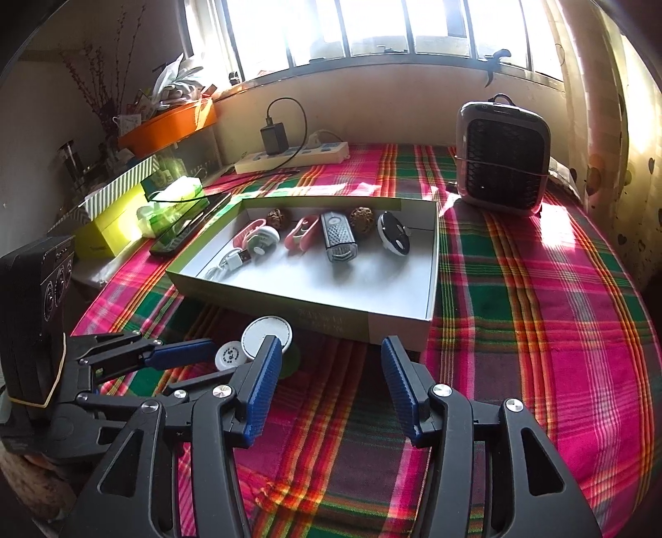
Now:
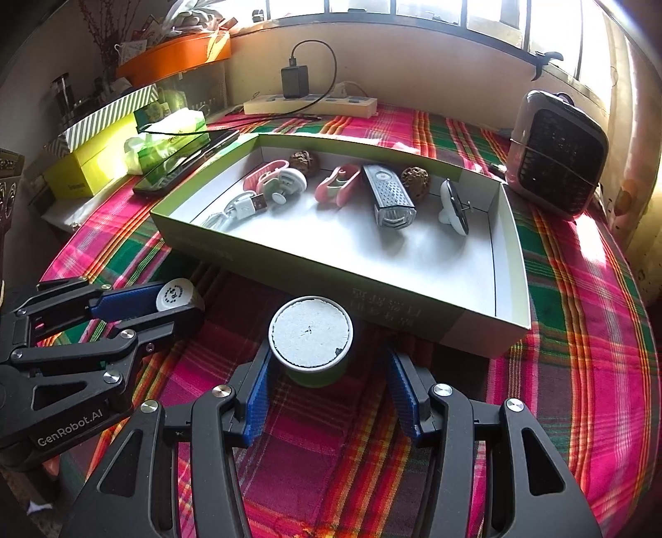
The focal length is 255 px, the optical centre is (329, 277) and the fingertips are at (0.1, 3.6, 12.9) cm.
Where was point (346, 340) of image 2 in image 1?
[286, 342]
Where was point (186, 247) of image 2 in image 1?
[195, 294]
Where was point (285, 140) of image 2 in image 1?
[262, 202]
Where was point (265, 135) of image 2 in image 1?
[247, 199]
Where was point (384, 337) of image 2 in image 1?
[329, 342]
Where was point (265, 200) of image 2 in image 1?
[249, 253]
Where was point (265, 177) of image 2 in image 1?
[248, 235]
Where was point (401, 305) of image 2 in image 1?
[331, 317]
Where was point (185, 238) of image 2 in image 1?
[193, 288]
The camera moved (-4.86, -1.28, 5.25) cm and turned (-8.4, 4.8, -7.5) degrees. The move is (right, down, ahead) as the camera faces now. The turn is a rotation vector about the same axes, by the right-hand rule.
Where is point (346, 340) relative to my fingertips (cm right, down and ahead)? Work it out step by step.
Match in image 1: (286, 342)
Lens distortion: small
Corrected for the turn = (286, 342) rotated by (8.4, -4.8, 7.5) degrees = (259, 297)
Parallax in x = 259 - 346 = -87 px
Pixels from centre = 259 - 329 = -70 px
Depth = (focal length × move right - pixels from centre × move ahead) / parallax = (255 × (-4.86) - (-70) × 5.25) / (-87) = (-1239.3 - (-367.5)) / (-87) = -871.8 / (-87) = 10.0 cm
Right of the camera = (x - centre x) × depth / focal length = (346 - 329) × 10.0 / 255 = 0.7 cm
Down from the camera = (y - centre y) × depth / focal length = (340 - 277) × 10.0 / 255 = 2.5 cm
From the fingertips = (right, down, depth) - fingertips = (0.7, 2.5, 10.0) - (0.1, 3.6, 12.9) = (0.6, -1.1, -2.9) cm
Between the fingers? no
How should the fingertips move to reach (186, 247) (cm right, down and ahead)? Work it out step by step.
Match in image 1: (195, 294)
Lens distortion: too large to triangulate
Depth ≈ 15.5 cm
Right of the camera ≈ -9.8 cm
Down from the camera ≈ -2.1 cm
From the fingertips = (right, down, depth) - fingertips = (-9.8, -2.1, 15.5) - (0.1, 3.6, 12.9) = (-9.9, -5.7, 2.6) cm
Between the fingers? no
